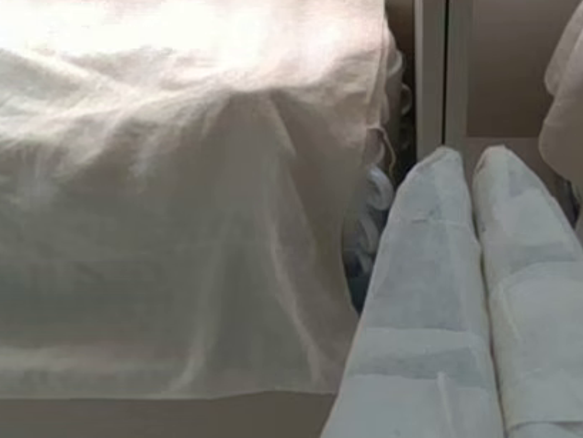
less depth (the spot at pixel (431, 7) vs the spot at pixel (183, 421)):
the spot at pixel (431, 7)
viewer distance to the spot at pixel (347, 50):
84 centimetres
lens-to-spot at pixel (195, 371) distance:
87 centimetres
